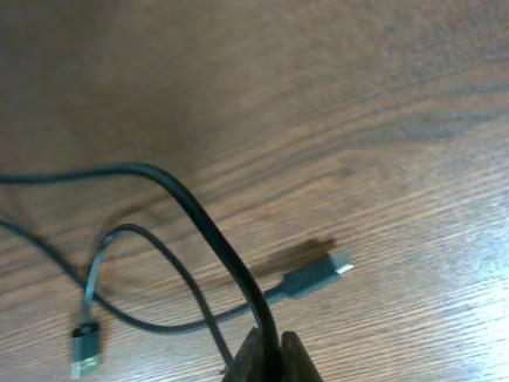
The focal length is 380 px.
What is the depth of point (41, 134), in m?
0.189
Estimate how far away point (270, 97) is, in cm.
16.5
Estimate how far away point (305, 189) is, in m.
0.170
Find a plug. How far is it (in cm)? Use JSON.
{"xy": [87, 339], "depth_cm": 20.2}
